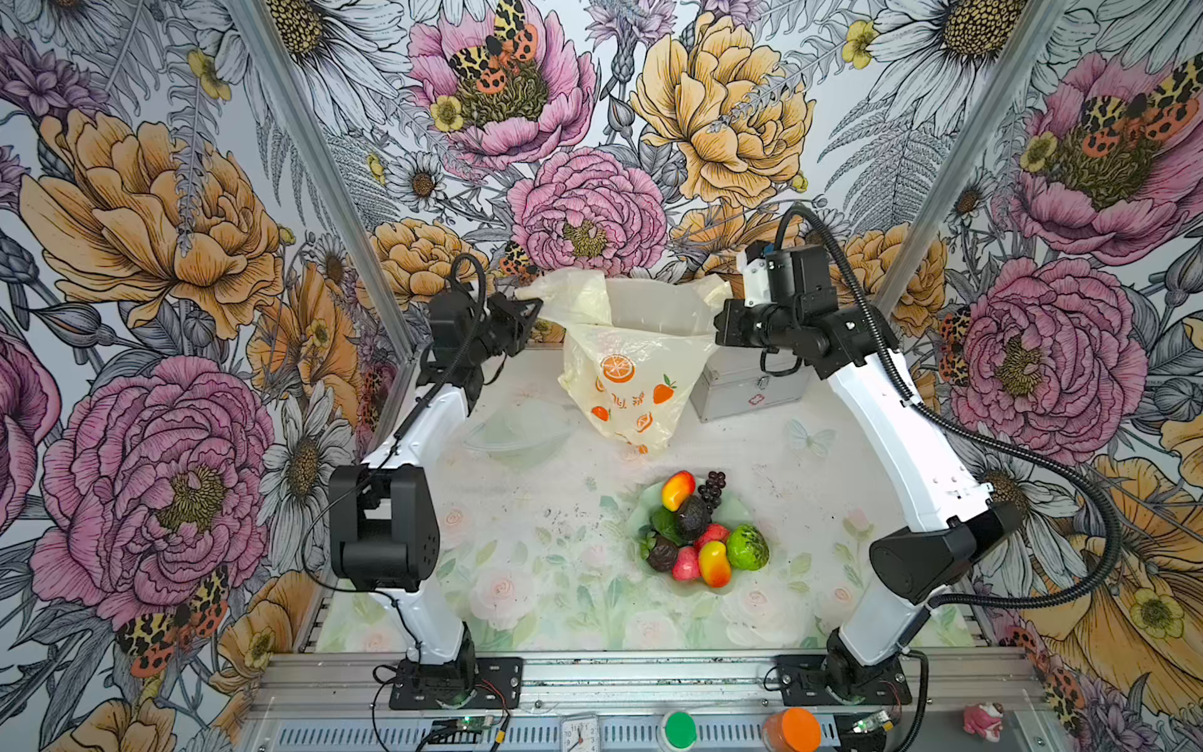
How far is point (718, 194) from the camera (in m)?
0.982
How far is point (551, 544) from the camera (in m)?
0.905
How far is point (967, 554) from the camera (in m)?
0.432
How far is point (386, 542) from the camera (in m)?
0.489
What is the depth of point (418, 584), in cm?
51.2
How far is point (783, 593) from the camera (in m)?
0.845
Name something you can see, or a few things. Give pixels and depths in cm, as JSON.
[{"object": "aluminium front rail", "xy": [1004, 677], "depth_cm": 76.8}, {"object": "dark avocado", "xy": [695, 514], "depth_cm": 83.0}, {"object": "dark brown mangosteen", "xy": [663, 556], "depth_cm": 80.8}, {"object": "pink red peach", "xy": [686, 567], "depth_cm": 81.4}, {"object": "dark purple grape bunch", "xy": [710, 492], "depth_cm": 90.3}, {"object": "green leaf fruit", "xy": [665, 521], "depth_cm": 86.4}]
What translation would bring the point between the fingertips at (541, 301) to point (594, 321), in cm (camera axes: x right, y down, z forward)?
9.7, 3.8, -1.2
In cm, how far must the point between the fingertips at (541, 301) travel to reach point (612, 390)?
20.8
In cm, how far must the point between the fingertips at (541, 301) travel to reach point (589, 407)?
21.5
